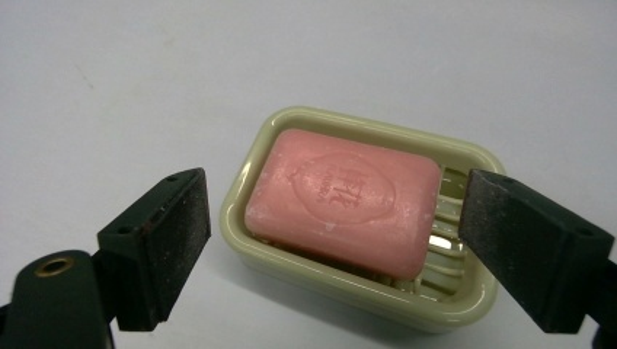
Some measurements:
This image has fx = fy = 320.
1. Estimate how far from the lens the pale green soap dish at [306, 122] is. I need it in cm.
17.0 centimeters
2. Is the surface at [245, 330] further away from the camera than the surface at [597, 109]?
no
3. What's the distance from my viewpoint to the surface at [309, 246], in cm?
13.1 centimeters
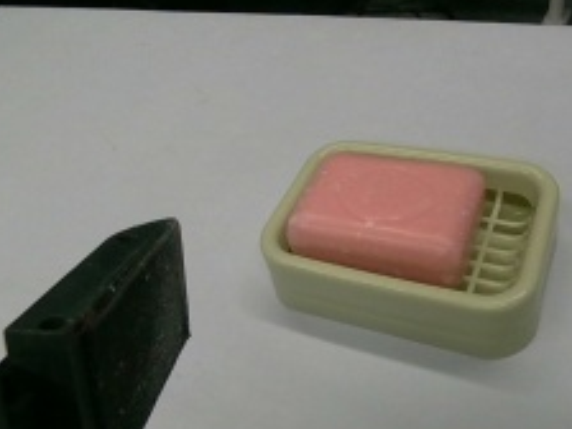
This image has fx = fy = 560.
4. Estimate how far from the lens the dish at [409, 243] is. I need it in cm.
21.5 centimeters
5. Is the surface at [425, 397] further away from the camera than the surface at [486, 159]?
no
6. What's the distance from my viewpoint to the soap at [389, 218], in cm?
22.4 centimeters
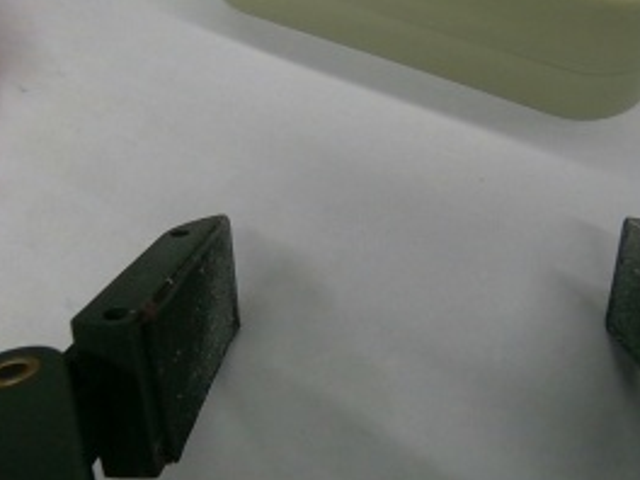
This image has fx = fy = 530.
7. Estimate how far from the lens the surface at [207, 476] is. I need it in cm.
9.4 centimeters
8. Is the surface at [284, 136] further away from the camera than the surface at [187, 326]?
yes
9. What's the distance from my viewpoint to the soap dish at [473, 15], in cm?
11.1 centimeters
